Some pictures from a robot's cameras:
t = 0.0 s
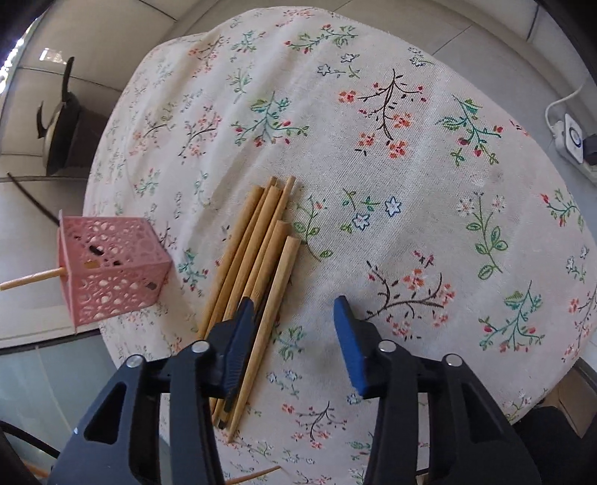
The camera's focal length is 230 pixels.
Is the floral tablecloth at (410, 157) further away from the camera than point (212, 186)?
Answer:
No.
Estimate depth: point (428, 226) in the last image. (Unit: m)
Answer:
Roughly 0.103 m from the viewpoint.
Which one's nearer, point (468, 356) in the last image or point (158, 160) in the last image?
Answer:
Point (468, 356) in the last image, it seems.
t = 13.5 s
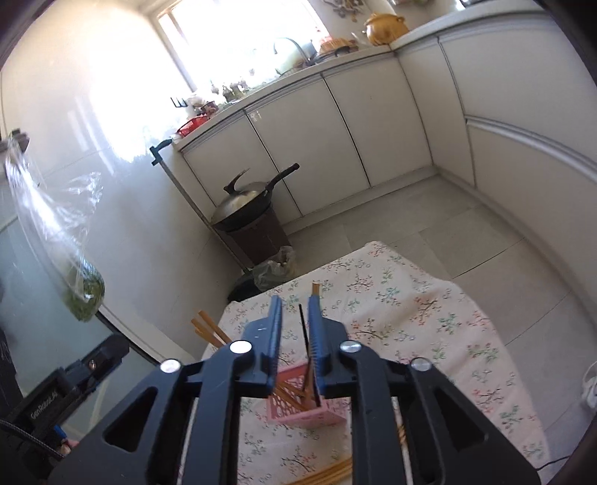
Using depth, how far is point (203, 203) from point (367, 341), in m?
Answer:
About 1.048 m apart.
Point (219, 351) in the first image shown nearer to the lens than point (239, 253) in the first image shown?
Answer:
Yes.
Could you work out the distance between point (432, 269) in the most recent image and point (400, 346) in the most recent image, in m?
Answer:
Close to 0.496 m.
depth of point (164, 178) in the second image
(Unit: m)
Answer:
About 0.865 m.
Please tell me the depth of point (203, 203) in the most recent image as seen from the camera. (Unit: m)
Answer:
About 1.120 m from the camera.
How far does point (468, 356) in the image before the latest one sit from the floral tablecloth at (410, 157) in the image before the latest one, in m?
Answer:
Best guess: 0.118 m.
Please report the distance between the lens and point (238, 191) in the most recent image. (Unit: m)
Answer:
Its depth is about 0.979 m.
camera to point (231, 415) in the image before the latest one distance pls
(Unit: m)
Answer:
0.164 m or so.
